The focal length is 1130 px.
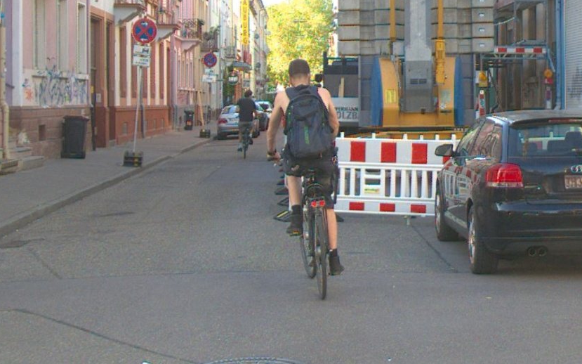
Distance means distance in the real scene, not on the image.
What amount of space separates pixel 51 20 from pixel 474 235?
1970 cm

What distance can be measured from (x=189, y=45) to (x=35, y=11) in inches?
1255

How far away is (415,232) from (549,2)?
46.4 feet

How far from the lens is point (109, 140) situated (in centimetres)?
3593

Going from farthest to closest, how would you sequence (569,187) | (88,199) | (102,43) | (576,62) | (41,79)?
1. (102,43)
2. (41,79)
3. (576,62)
4. (88,199)
5. (569,187)

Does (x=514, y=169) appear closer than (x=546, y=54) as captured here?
Yes

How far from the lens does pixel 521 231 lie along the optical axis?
31.5 ft

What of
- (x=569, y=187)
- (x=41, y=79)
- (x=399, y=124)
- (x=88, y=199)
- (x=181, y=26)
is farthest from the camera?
(x=181, y=26)

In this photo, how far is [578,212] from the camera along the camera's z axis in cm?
958

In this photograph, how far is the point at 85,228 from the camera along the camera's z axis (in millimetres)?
15217

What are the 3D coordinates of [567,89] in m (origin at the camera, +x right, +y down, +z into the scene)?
(6.07, -1.92, 24.47)

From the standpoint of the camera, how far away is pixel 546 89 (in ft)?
87.7

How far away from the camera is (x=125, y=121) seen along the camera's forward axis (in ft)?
129

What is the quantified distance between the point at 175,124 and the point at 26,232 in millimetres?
38856

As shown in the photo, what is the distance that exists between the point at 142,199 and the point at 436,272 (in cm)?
939

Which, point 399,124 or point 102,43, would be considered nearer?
point 399,124

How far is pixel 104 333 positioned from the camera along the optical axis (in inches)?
314

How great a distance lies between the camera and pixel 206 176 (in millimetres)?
24352

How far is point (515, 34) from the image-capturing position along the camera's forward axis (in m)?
30.5

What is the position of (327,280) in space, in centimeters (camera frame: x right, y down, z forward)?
(30, 76, 924)

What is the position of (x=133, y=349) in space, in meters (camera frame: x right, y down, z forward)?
(-0.99, 1.01, 7.43)

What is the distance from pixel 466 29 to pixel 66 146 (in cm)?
1134

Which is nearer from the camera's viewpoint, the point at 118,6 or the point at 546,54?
the point at 546,54
